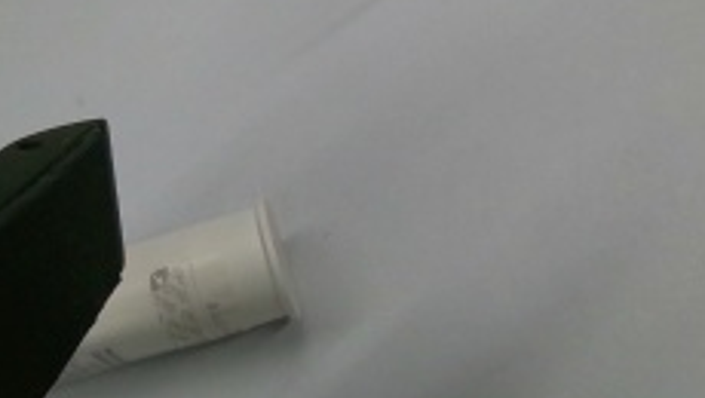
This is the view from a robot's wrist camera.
Work out how far the surface at (286, 393) is from the surface at (516, 105). I need it in cm.
Answer: 9.2 centimetres
Work out how far the surface at (38, 90) is from the surface at (53, 356). I need it in cm.
Answer: 12.7 centimetres
Work out how far the surface at (559, 16) is from the surface at (577, 264). I need it in cm.
Answer: 7.6 centimetres
Estimate the camera's range to the surface at (53, 356). I need it in cm.
Answer: 8.1 centimetres
From the camera's point of view, is the surface at (38, 90) more than 9 centimetres away?
Answer: yes
the depth at the surface at (559, 16) (cm)?
Answer: 18.7 centimetres
I want the one farther from the camera, the surface at (185, 93) or the surface at (286, 393).
Answer: the surface at (185, 93)
What depth does the camera see the surface at (577, 264) at (cm)?
Answer: 15.5 centimetres
